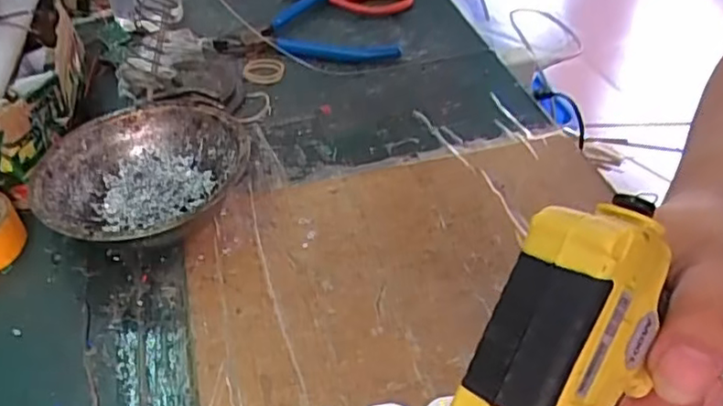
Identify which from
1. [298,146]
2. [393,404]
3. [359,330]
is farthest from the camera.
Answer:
[298,146]

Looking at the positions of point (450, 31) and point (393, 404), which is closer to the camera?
point (393, 404)

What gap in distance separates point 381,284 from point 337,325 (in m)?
0.036

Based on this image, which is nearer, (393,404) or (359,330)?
(393,404)

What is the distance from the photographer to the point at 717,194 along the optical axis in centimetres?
28.3

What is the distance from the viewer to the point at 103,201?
391 millimetres

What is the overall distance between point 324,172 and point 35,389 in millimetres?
218

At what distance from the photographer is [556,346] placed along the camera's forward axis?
170 millimetres

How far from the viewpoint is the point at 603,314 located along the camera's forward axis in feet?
0.566

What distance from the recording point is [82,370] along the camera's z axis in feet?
1.001

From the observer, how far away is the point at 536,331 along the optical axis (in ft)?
0.570

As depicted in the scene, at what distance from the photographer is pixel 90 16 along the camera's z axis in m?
0.594

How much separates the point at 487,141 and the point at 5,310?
0.320 metres

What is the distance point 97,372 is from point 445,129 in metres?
0.277

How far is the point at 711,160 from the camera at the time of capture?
0.310 metres

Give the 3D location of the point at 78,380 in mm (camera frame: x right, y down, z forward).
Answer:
(-143, 90, 300)

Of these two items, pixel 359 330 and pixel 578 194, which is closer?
pixel 359 330

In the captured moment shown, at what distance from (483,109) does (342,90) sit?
10.9cm

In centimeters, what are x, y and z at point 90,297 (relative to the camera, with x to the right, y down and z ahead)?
(-15.4, 5.4, 34.3)

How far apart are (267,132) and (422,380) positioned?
22.9 cm

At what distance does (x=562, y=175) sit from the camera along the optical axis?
1.321 feet

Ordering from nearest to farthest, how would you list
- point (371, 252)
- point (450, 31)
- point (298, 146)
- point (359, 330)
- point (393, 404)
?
point (393, 404) → point (359, 330) → point (371, 252) → point (298, 146) → point (450, 31)

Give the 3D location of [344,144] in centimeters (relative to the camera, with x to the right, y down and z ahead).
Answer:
(-1.2, -4.0, 44.0)
